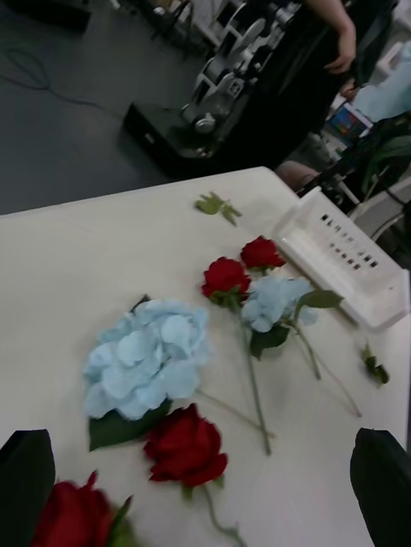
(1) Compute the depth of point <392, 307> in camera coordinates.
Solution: 32.6 inches
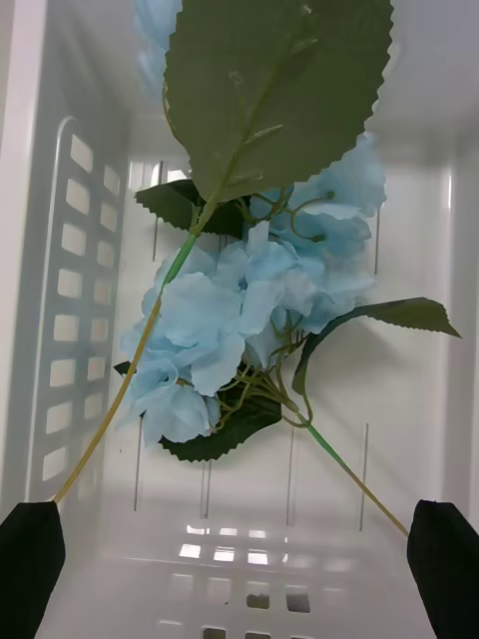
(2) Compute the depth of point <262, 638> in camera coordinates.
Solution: 8.6 inches
